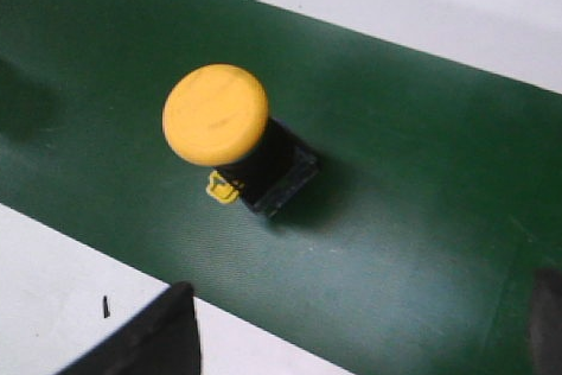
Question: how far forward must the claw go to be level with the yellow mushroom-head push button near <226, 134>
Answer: That'd be 0.084 m.

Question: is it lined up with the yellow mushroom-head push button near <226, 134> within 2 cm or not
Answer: No.

